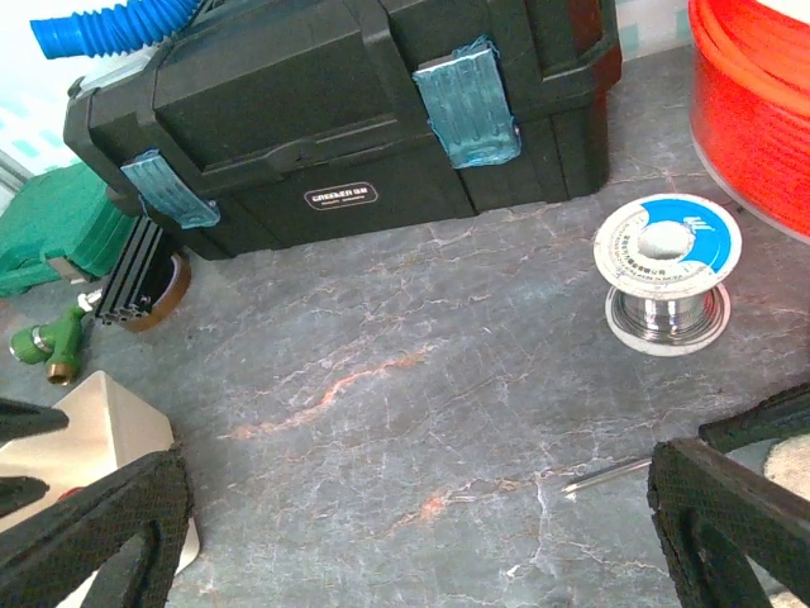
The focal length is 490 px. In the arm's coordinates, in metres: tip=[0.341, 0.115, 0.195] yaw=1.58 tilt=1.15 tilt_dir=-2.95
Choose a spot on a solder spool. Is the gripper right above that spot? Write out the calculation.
Solder spool: pixel (667, 260)
Going straight down, the gripper lands at: (555, 588)
Gap right in the image ~ 0.085 m
Gap up in the image ~ 0.126 m
Image right, in the arm's axes = (cos(yaw), sin(yaw)) = (cos(1.58), sin(1.58)) = (-0.009, 1.000)
Image up, in the arm's axes = (-sin(yaw), cos(yaw)) = (-1.000, -0.009)
Move = gap right * image right + gap up * image up = 0.085 * (-0.009, 1.000) + 0.126 * (-1.000, -0.009) = (-0.127, 0.084) m
Target = tip + move = (0.341, 0.115) + (-0.127, 0.084) = (0.214, 0.199) m
Length of the move = sqrt((-0.127)**2 + 0.084**2) = 0.152 m
Lined up (within 0.02 m)? 0.152 >= 0.02, so no
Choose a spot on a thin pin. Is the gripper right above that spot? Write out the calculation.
Thin pin: pixel (608, 474)
Going straight down, the gripper lands at: (555, 588)
Gap right in the image ~ 0.035 m
Gap up in the image ~ 0.048 m
Image right, in the arm's axes = (cos(yaw), sin(yaw)) = (cos(1.58), sin(1.58)) = (-0.009, 1.000)
Image up, in the arm's axes = (-sin(yaw), cos(yaw)) = (-1.000, -0.009)
Move = gap right * image right + gap up * image up = 0.035 * (-0.009, 1.000) + 0.048 * (-1.000, -0.009) = (-0.048, 0.035) m
Target = tip + move = (0.341, 0.115) + (-0.048, 0.035) = (0.293, 0.150) m
Length of the move = sqrt((-0.048)**2 + 0.035**2) = 0.059 m
Lined up (within 0.02 m)? 0.059 >= 0.02, so no
